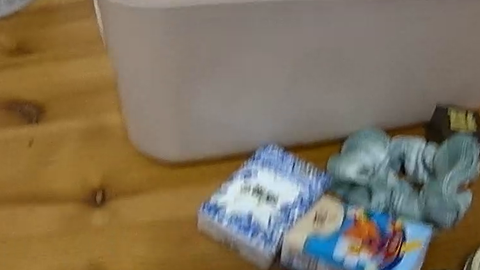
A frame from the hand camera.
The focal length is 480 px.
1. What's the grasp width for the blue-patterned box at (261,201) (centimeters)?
4.5 cm
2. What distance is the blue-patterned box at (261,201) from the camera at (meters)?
0.251 m
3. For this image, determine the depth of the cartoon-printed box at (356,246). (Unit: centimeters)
21.8 cm
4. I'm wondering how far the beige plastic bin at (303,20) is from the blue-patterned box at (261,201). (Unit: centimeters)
9.6 cm
